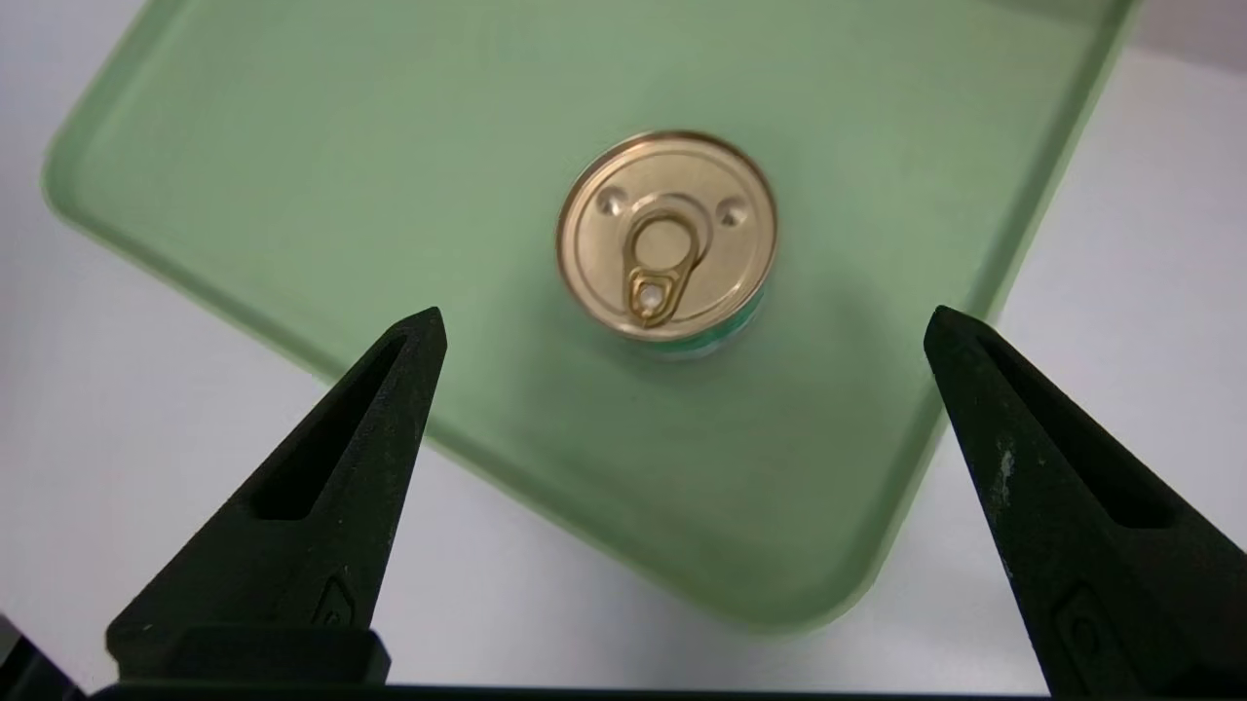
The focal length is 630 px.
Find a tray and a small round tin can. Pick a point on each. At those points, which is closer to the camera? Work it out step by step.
Tray: at (322, 154), depth ≈ 26.3 cm
Small round tin can: at (664, 241), depth ≈ 18.6 cm
Compare the depths: 18.6 < 26.3
Answer: small round tin can
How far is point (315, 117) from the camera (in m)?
0.269
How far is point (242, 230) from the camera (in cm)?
26.2
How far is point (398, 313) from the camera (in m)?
0.237
